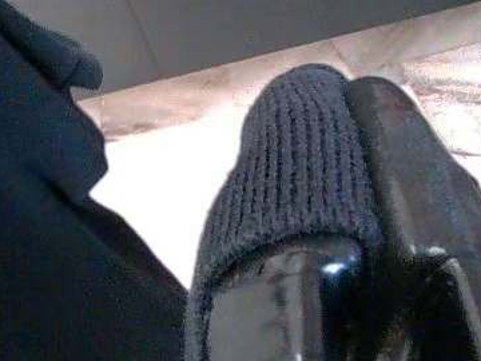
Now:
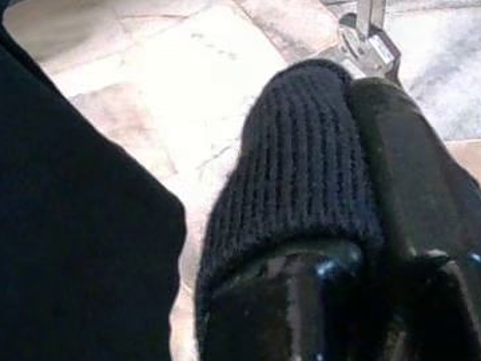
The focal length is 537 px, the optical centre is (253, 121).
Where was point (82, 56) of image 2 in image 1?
[191, 136]
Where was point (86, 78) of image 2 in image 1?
[188, 160]
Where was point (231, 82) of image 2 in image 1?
hidden
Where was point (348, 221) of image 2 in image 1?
on the gripper
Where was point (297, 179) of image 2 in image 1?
on the gripper
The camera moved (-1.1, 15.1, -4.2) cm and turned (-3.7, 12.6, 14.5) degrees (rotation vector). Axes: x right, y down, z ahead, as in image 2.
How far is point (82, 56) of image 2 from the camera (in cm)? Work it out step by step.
Match in image 1: (191, 136)
Lens distortion: small
Corrected for the turn = (191, 136) rotated by (3.7, -12.6, -14.5) degrees = (69, 133)
Parallax in y = 133 - 56 = 77 px
Pixels from centre = 133 - 121 = 12 px
Depth = (focal length * move down - pixels from centre * move ahead) / parallax = (537 * 15.1 - 12 * (-4.2)) / 77 = (8108.7 - (-50.4)) / 77 = 8159.1 / 77 = 106.0 cm
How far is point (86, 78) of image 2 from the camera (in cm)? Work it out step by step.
Match in image 1: (188, 160)
Lens distortion: small
Corrected for the turn = (188, 160) rotated by (3.7, -12.6, -14.5) degrees = (73, 158)
Parallax in y = 158 - 78 = 80 px
Pixels from centre = 158 - 121 = 37 px
Depth = (focal length * move down - pixels from centre * move ahead) / parallax = (537 * 15.1 - 37 * (-4.2)) / 80 = (8108.7 - (-155.4)) / 80 = 8264.1 / 80 = 103.3 cm
